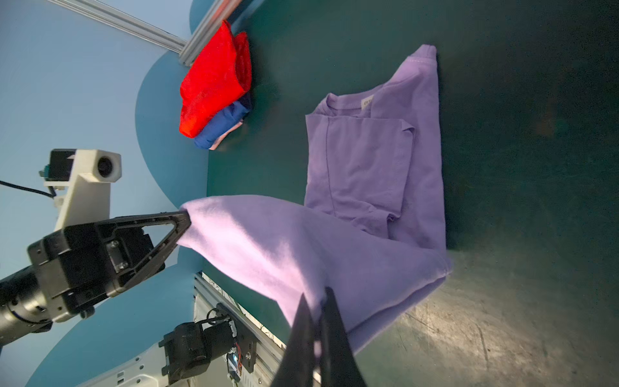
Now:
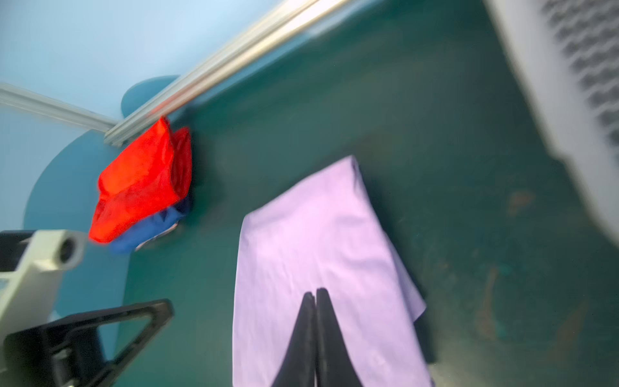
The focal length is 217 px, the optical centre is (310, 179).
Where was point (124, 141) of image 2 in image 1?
[194, 60]
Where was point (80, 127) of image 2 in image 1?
[160, 47]
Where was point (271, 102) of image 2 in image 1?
out of view
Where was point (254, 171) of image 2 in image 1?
[308, 53]
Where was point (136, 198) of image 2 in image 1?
[210, 94]
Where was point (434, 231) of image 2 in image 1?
[497, 49]
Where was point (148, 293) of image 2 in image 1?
[225, 182]
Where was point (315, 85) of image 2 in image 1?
out of view
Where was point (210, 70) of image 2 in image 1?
out of view
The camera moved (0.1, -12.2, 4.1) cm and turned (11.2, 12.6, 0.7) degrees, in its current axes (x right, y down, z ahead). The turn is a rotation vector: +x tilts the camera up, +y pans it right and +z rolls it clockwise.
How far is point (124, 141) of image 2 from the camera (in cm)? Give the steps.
In image 1: (194, 60)
Lens distortion: small, but non-square pixels can throw off triangulation
Depth by eye: about 63.3 cm
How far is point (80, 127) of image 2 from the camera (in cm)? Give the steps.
In image 1: (160, 47)
Lens distortion: small, but non-square pixels can throw off triangulation
Depth by eye: about 58.2 cm
